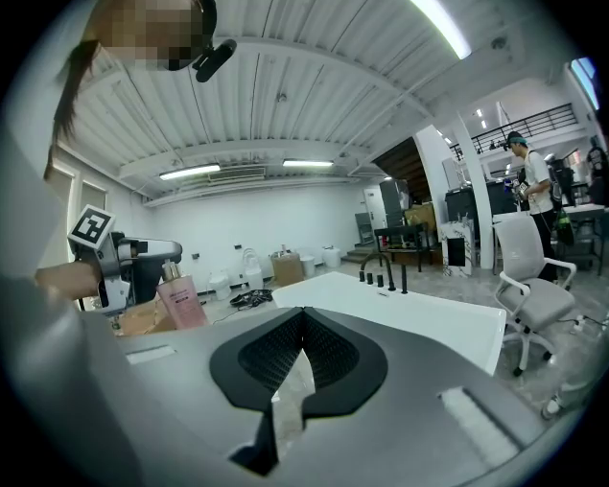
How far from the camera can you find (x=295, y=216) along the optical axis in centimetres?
401.6

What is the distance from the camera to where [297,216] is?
403.3 centimetres

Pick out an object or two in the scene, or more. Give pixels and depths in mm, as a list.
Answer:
- bathtub (401, 315): 718 mm
- bottle (179, 300): 190 mm

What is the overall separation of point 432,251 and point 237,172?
4.24 metres

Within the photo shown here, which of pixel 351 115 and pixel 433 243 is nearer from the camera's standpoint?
pixel 351 115

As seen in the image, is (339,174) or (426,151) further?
(339,174)

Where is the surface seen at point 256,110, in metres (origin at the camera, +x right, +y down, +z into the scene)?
(-0.663, -1.819, 1.516)

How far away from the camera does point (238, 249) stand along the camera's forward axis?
138.05 inches

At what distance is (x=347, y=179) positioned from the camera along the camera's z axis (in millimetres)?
4149

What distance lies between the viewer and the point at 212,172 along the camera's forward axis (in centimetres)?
256.4

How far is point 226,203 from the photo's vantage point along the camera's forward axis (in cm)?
343.4

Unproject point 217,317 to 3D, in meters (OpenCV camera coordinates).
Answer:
(-1.387, 1.193, 1.991)

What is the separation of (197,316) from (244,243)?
11.848 ft

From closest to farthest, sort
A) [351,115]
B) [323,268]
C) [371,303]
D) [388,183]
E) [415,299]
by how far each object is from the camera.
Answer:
[415,299] < [371,303] < [351,115] < [388,183] < [323,268]

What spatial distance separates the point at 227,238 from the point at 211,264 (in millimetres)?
772

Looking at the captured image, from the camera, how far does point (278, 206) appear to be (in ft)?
12.71

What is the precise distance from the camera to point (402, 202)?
2908 millimetres

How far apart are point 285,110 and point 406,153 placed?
300.0cm
